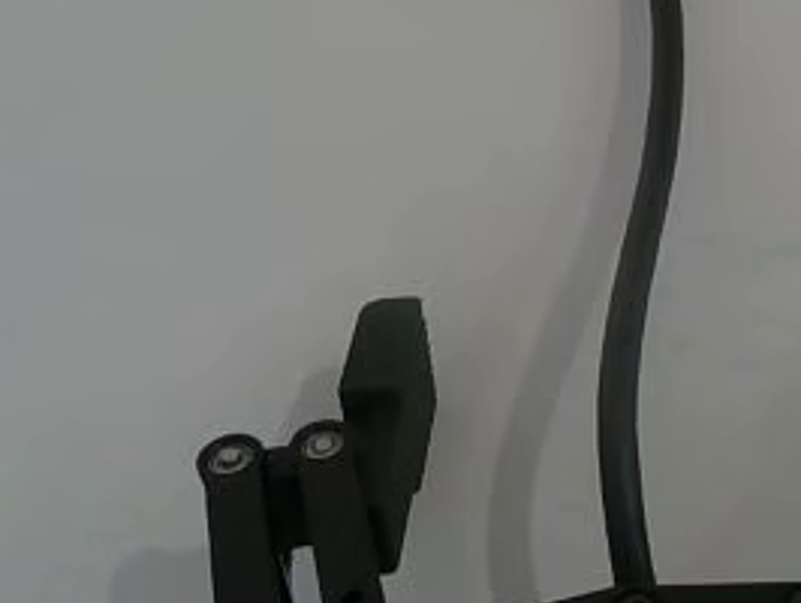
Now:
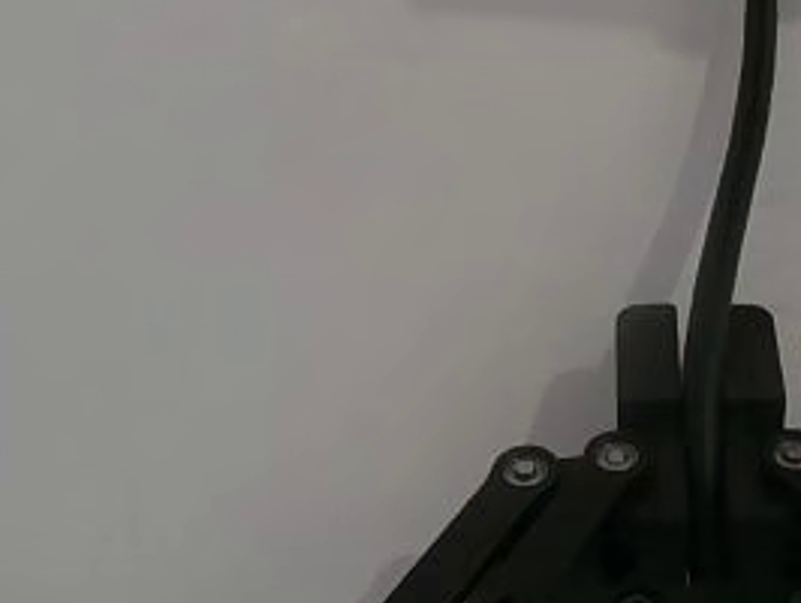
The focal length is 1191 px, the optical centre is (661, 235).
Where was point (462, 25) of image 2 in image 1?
[427, 78]
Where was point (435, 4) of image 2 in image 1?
[400, 57]
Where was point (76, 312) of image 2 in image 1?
[33, 360]
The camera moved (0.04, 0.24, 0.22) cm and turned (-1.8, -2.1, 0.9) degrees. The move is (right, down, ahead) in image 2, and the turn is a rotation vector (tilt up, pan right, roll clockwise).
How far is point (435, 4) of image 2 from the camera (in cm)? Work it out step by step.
Match in image 1: (400, 57)
Lens distortion: small
With the camera's turn undone = (400, 57) rotated by (1.8, 2.1, -0.9) degrees = (441, 24)
Parallax in y = 24 - 4 = 20 px
Pixels from centre = 24 - 235 = -211 px
Depth = (focal length * move down - pixels from centre * move ahead) / parallax = (1191 * 0.24 - (-211) * 0.22) / 20 = (285.84 - (-46.42)) / 20 = 332.26 / 20 = 16.6 cm
